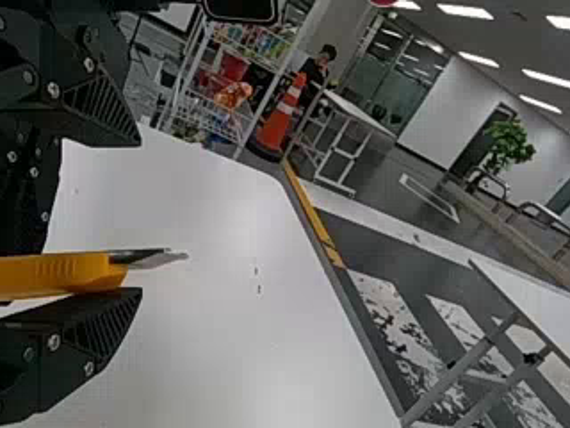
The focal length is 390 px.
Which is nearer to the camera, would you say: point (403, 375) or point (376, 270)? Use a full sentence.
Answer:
Of point (403, 375) and point (376, 270), the shallower in depth is point (403, 375).
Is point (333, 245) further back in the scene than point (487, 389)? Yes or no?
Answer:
yes
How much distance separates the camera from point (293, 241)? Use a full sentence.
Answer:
From the lens, point (293, 241) is about 0.66 metres away.
